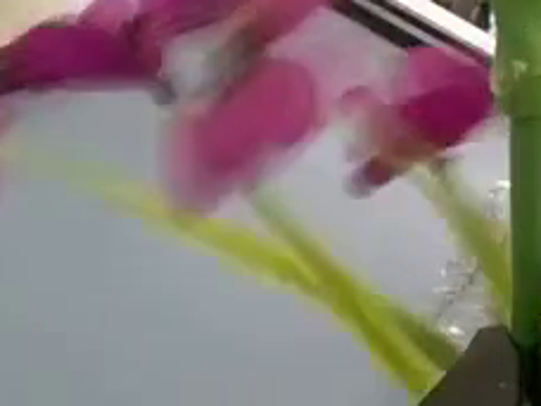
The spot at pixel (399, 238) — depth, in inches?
The distance between the lens and the spot at pixel (399, 238) is 20.8in.
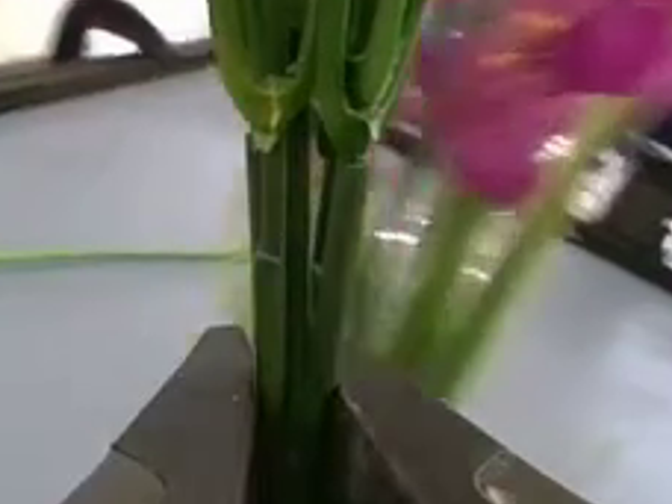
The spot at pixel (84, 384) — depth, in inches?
The distance between the lens and the spot at pixel (84, 384) is 16.2in.
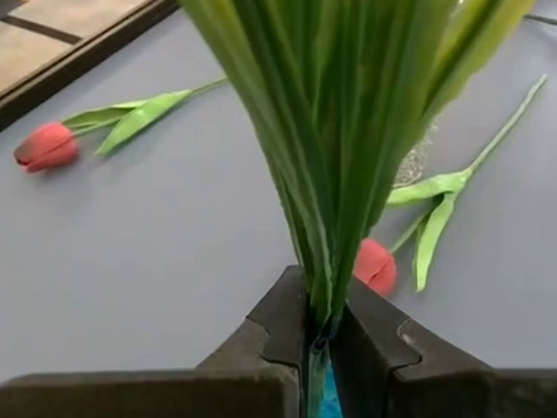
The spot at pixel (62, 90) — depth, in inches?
The distance between the lens and the spot at pixel (62, 90) is 15.9in.
